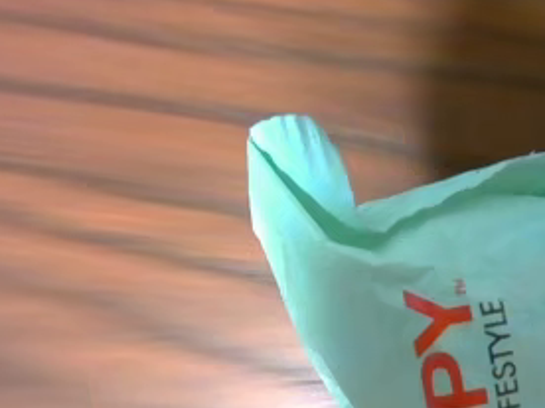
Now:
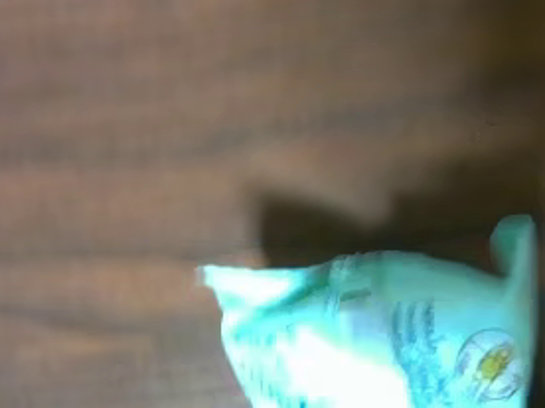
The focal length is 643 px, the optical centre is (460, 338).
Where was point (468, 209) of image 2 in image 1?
out of view
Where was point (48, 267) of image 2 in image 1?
out of view
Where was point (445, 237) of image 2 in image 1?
out of view
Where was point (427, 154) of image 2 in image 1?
out of view
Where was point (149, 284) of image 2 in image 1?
out of view
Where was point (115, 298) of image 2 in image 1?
out of view
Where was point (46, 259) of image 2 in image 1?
out of view
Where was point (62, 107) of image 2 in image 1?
out of view
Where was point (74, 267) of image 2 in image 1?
out of view
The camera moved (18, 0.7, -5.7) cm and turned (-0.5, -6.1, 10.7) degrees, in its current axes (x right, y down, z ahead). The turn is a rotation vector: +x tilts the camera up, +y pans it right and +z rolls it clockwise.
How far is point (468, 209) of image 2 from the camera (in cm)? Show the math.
In image 1: out of view, so can't triangulate
Estimated depth ≈ 15.0 cm
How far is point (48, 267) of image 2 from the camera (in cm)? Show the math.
In image 1: out of view, so can't triangulate
Estimated depth ≈ 16.8 cm
